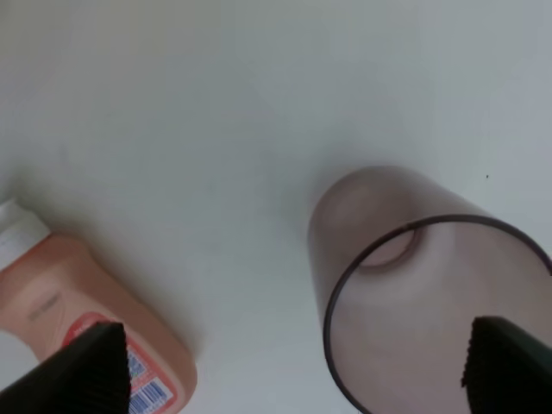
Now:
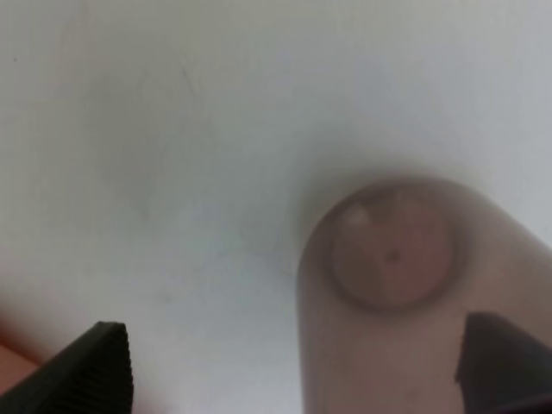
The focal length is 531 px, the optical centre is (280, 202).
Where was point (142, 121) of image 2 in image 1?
[216, 110]
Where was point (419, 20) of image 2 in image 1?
[395, 64]
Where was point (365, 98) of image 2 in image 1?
[359, 109]
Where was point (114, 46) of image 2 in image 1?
[206, 61]
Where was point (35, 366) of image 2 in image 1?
[114, 278]
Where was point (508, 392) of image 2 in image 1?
on the gripper
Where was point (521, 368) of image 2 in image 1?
on the gripper
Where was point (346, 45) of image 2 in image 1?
[350, 74]
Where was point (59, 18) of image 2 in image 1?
[175, 41]
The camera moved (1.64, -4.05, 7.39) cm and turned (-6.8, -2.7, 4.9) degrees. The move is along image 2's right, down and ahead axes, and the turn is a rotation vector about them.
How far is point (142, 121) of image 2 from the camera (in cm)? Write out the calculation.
Match in image 1: (216, 110)
Lens distortion: small
With the camera's turn undone = (216, 110) rotated by (6.8, 2.7, -4.9) degrees = (229, 49)
Disparity in x = 229 − 142 = 87 px
Pixels from centre = 229 − 280 = -51 px
Depth = (focal length × move right − pixels from centre × move ahead) / disparity = (531 × 1.64 − (-51) × 7.39) / 87 = (870.84 − (-376.89)) / 87 = 1247.73 / 87 = 14.3 cm
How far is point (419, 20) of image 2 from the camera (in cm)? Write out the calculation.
Match in image 1: (395, 64)
Lens distortion: small
With the camera's turn undone = (395, 64) rotated by (6.8, 2.7, -4.9) degrees = (411, -19)
Disparity in y = -19 − 20 = -39 px
Pixels from centre = -19 − 202 = -221 px
Depth = (focal length × move down − pixels from centre × move ahead) / disparity = (531 × (-4.05) − (-221) × 7.39) / (-39) = (-2150.55 − (-1633.19)) / (-39) = -517.36 / (-39) = 13.3 cm
